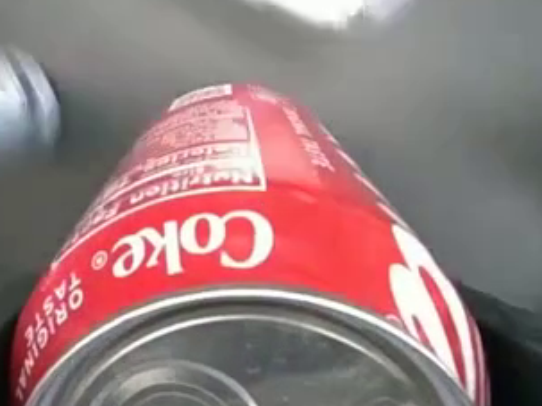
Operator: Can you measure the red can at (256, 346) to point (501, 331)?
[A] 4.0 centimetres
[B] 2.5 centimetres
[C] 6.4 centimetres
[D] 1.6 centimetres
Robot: A
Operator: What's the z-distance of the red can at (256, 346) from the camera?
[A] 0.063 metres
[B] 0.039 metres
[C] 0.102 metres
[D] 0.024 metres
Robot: A
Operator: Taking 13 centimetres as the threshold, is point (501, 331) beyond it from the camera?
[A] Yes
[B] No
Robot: B
